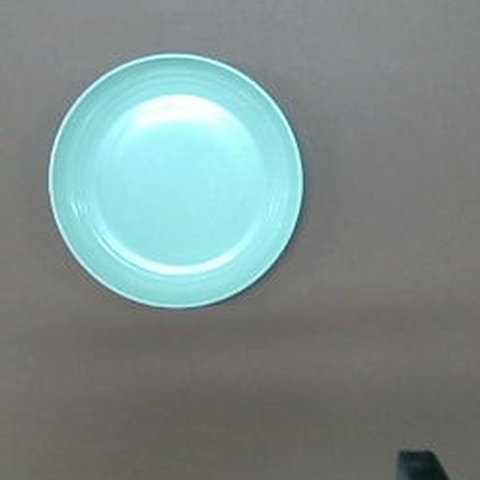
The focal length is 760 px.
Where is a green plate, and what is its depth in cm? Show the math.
Location: (175, 173)
Opposite edges: (49, 180), (302, 180)
Apparent span = 302 - 49 = 253 px
Real span ~ 19.8 cm
Depth = focal length * real span / apparent span = 760 * 19.8 / 253 = 59.5 cm
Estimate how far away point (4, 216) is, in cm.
61.9
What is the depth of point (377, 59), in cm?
59.6
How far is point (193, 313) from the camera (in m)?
0.616
